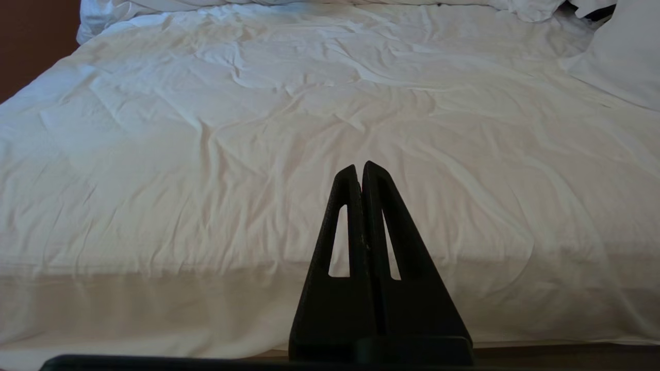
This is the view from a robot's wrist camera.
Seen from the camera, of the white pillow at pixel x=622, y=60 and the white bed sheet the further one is the white pillow.
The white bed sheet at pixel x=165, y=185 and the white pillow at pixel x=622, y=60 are 35 inches apart.
